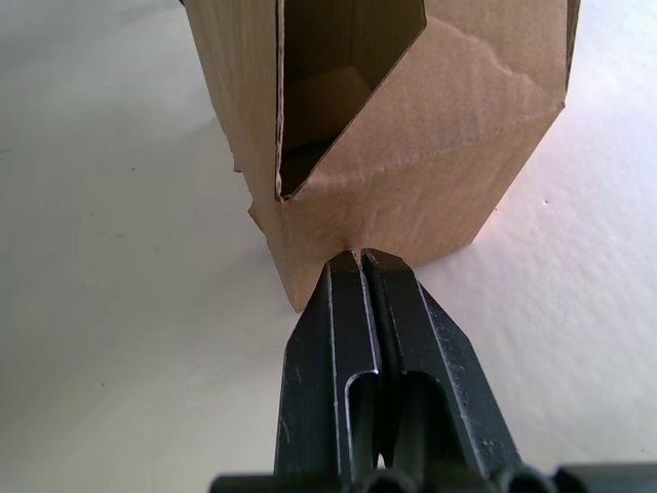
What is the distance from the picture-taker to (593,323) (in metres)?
0.12

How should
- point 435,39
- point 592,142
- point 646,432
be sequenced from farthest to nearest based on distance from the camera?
point 592,142
point 646,432
point 435,39

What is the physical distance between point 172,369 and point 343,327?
7.5 centimetres

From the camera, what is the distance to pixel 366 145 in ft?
0.24

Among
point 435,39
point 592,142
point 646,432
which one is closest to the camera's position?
point 435,39

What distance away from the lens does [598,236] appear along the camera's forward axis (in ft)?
0.43

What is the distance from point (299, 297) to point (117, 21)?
198 millimetres

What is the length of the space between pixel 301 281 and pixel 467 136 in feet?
0.17

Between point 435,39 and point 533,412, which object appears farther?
point 533,412

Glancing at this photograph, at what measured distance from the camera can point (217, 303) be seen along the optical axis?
0.420 feet

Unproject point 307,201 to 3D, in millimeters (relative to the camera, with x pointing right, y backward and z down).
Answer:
(-3, -75, -8)

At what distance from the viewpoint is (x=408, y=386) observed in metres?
0.06

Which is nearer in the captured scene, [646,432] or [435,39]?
[435,39]

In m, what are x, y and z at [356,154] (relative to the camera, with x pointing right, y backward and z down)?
(0.006, -0.074, -0.016)

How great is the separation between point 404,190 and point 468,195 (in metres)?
0.02

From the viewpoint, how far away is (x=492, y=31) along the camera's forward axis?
0.248 feet

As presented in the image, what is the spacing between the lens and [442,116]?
7.9cm

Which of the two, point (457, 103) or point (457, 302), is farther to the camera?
point (457, 302)

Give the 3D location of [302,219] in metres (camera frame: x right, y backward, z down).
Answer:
(-0.004, -0.079, -0.005)

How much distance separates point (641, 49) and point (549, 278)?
0.12 metres

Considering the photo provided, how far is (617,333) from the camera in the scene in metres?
0.12

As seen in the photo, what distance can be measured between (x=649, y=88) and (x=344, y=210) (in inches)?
6.36

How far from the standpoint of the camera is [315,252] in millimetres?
92
